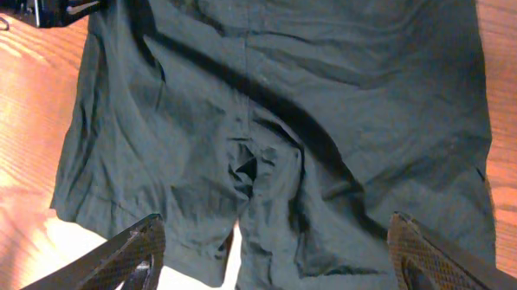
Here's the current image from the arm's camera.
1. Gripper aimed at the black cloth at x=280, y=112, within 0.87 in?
no
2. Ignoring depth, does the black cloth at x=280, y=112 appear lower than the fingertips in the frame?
no
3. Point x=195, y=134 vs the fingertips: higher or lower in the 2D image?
higher
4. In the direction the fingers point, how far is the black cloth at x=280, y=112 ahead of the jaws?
around 25.2 cm
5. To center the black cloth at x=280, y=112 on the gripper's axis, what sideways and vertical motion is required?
0.5 cm right, then 5.0 cm down
